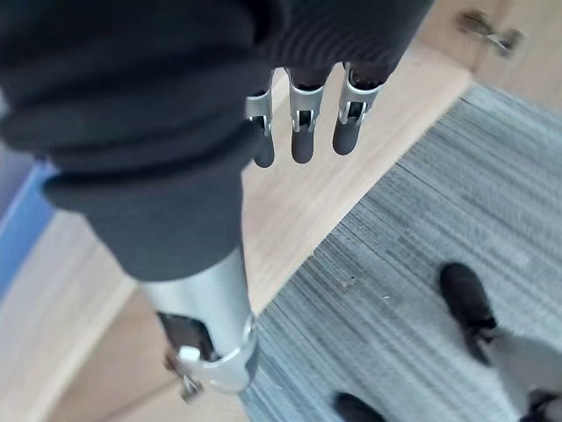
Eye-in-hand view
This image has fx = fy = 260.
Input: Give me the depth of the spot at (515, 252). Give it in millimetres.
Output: about 495 millimetres
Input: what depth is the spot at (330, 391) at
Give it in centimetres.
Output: about 59 centimetres
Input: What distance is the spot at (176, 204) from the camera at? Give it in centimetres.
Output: about 7 centimetres
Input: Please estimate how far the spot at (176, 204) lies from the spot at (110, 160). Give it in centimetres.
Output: about 2 centimetres
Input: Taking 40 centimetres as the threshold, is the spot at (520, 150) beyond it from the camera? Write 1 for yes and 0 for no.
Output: 1
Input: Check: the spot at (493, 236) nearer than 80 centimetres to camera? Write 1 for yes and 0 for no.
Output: 1
